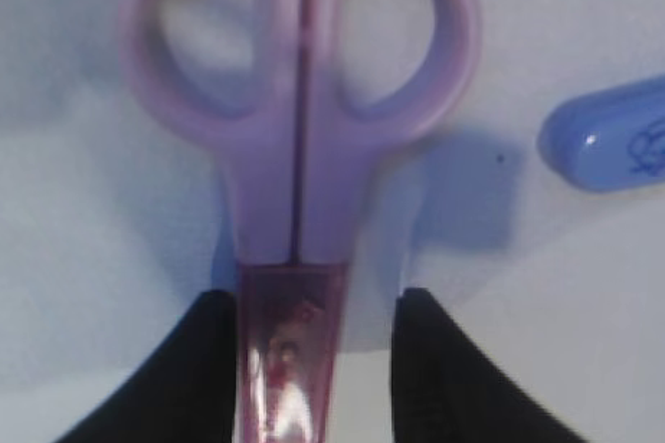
Query: Please give the three-axis offset from the jaws to the pink scissors near 300,135. [m] Number only. Count right and down and forward as positive.
Result: (-0.003, -0.039, 0.005)
